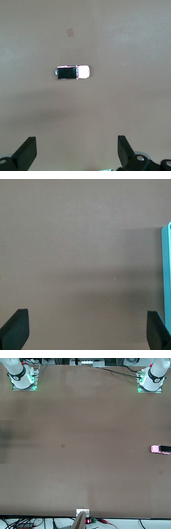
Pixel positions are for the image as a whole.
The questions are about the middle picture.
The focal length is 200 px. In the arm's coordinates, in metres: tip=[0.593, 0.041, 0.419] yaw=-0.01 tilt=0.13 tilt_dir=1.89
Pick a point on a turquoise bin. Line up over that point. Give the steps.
Turquoise bin: pixel (167, 273)
Spot straight below the gripper: (104, 264)
Gap right in the image ≈ 0.167 m
Gap up in the image ≈ -0.020 m
Image right, in the arm's axes = (cos(yaw), sin(yaw)) = (cos(-0.01), sin(-0.01)) = (1.000, -0.010)
Image up, in the arm's axes = (-sin(yaw), cos(yaw)) = (0.010, 1.000)
Move = gap right × image right + gap up × image up = 0.167 × (1.000, -0.010) + (-0.020) × (0.010, 1.000) = (0.167, -0.022) m
New position = tip + move = (0.593, 0.041) + (0.167, -0.022) = (0.760, 0.019) m
Length of the move = √(0.167² + (-0.022)²) = 0.168 m
Lined up to begin with (within 0.02 m)? 0.168 ≥ 0.02, so no
